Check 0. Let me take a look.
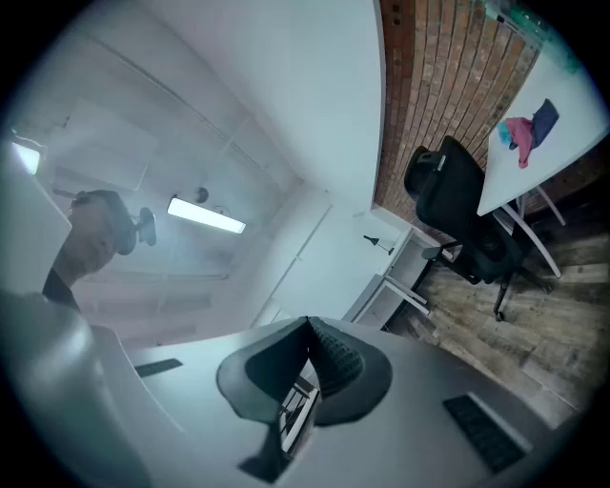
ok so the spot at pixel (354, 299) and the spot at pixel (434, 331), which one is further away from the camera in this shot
the spot at pixel (354, 299)
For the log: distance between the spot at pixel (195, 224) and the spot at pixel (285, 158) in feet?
6 feet
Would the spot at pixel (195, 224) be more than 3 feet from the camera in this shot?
yes
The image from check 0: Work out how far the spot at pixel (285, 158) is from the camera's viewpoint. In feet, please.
7 feet
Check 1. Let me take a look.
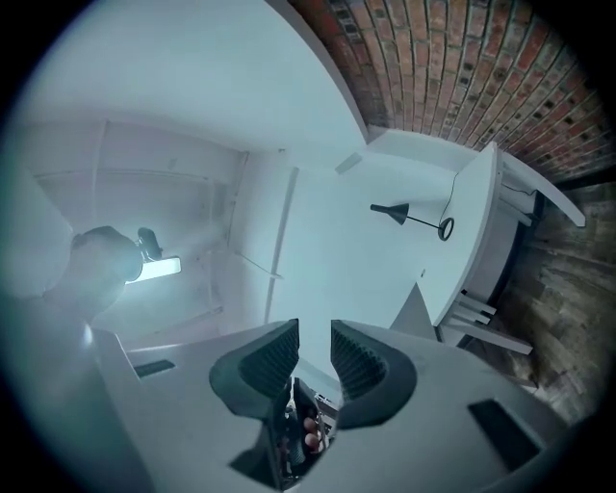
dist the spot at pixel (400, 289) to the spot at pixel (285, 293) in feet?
4 feet
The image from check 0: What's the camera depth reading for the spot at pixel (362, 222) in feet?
8 feet
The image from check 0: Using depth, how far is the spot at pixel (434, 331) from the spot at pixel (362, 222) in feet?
6 feet
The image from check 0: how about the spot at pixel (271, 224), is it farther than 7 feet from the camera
yes
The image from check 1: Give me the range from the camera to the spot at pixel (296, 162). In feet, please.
4 feet
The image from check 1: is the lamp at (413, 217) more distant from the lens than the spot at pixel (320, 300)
no
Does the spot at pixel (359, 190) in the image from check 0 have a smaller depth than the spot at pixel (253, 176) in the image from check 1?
no
